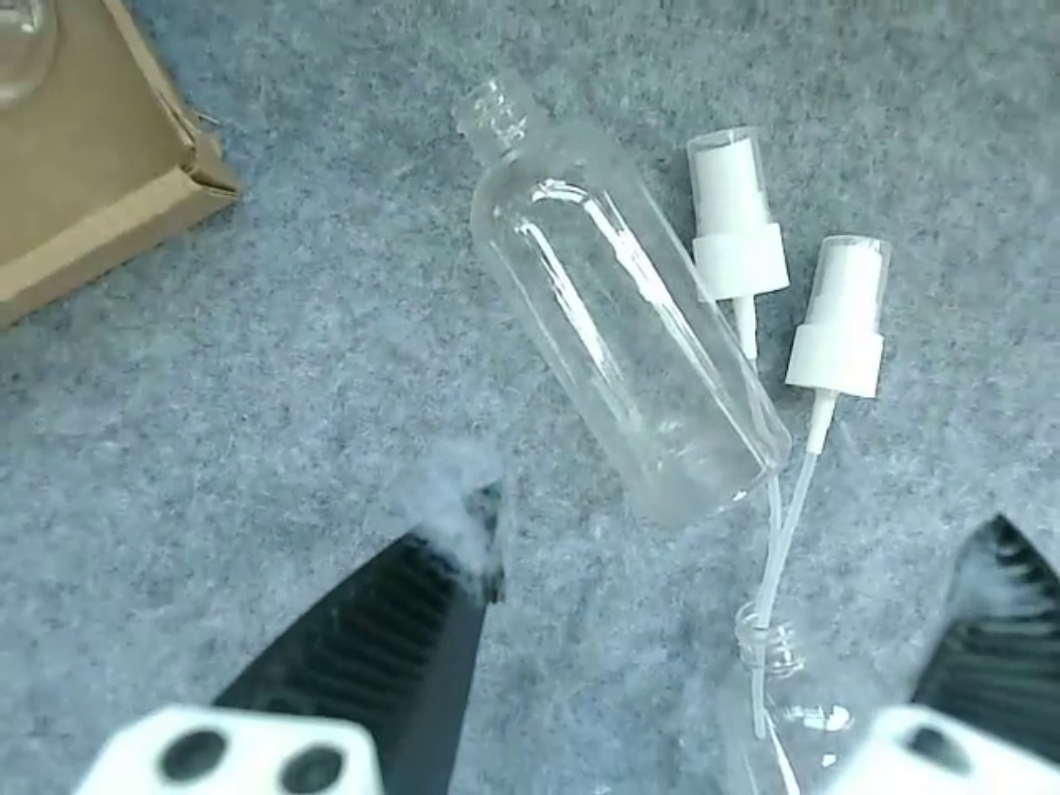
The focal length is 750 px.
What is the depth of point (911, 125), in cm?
20.6
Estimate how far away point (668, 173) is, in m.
0.20
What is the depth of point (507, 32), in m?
0.19
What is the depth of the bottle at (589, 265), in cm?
20.6
